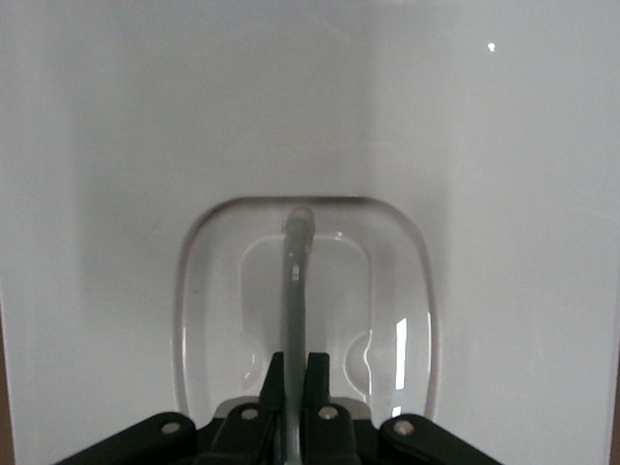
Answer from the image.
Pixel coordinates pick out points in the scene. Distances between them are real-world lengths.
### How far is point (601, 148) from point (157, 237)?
171 millimetres.

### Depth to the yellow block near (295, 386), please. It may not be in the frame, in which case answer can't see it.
can't see it

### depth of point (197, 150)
173 millimetres.

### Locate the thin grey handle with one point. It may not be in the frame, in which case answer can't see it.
(295, 290)

